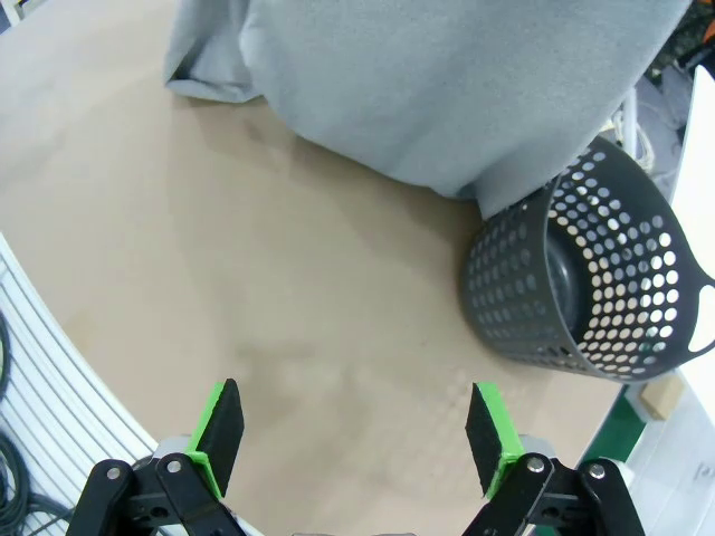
The point at (563, 380) is at a depth of 49.8 centimeters.
The camera sees the point at (425, 401) at a depth of 45.1 centimeters.
Looking at the point at (524, 231) and the point at (244, 238), what sits nearer the lens is the point at (524, 231).
Ranking the point at (645, 431) and the point at (164, 433) by depth, the farther comes out as the point at (645, 431).
The estimated depth of the point at (419, 472) from the camera is 43.3 centimeters.
